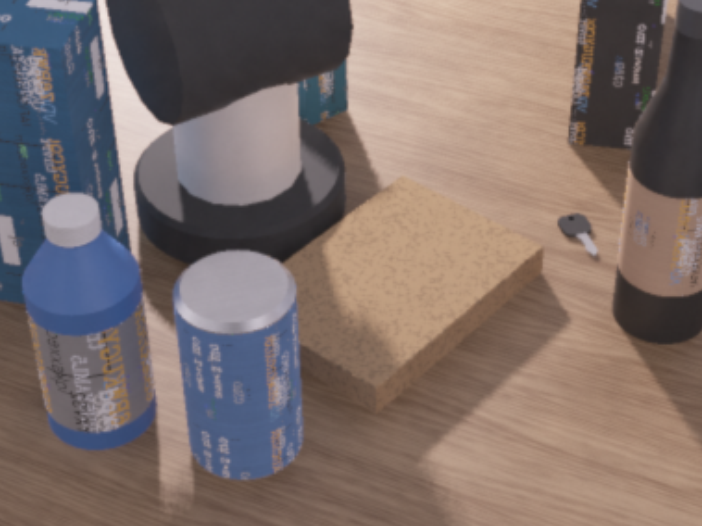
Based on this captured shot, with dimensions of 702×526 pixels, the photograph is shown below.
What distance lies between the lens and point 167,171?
3.505 ft

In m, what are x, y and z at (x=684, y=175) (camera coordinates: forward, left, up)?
(0.898, -0.190, 0.050)

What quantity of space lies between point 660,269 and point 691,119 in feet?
0.344

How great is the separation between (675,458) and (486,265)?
17.8 cm

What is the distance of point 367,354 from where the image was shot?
3.112 feet

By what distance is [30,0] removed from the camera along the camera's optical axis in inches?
36.22

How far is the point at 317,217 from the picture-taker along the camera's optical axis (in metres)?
1.039

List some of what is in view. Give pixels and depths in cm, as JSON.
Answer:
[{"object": "bottle", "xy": [678, 180], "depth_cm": 90.1}, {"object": "can", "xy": [239, 363], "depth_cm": 84.0}]

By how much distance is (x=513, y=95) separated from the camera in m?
1.191

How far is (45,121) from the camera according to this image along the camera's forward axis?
0.916 m

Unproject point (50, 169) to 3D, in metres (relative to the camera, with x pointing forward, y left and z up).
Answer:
(0.939, 0.178, 0.055)

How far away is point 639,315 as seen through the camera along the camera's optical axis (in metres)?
0.976

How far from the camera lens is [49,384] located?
2.960 feet

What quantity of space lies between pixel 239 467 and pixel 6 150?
0.234 meters
